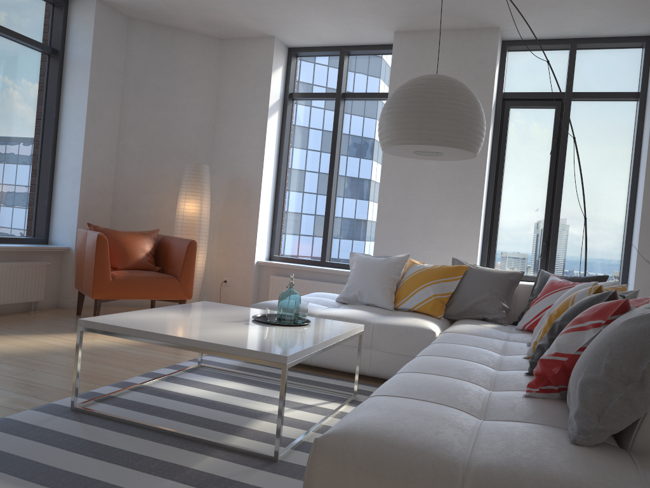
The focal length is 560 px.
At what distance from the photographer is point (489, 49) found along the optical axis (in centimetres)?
522

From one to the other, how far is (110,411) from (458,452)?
1.86 m

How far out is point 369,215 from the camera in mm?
6082

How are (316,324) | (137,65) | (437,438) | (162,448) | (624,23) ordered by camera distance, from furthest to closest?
(137,65) → (624,23) → (316,324) → (162,448) → (437,438)

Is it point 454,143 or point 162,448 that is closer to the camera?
point 162,448

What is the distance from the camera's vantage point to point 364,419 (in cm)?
161

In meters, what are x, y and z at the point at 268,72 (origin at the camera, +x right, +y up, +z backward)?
(-0.60, 1.83, -6.02)

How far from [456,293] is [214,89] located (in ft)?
12.0

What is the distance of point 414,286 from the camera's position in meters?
4.20

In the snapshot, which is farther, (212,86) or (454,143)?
(212,86)

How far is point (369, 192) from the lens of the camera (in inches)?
240

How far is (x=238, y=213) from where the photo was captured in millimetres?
6115

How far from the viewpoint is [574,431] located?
1.59 meters

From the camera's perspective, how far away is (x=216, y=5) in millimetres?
5294

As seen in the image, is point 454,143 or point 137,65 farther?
point 137,65

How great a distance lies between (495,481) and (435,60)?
470 centimetres

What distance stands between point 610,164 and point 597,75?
0.85 meters

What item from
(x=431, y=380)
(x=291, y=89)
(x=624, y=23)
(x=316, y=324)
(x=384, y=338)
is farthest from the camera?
(x=291, y=89)

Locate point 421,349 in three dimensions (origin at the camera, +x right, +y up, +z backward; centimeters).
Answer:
(61, -67, -355)

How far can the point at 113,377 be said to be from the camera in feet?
10.8

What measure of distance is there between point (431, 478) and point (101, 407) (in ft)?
6.27

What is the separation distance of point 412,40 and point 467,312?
2.84 metres

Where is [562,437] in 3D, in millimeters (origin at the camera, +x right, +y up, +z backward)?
(672, -546, -1591)
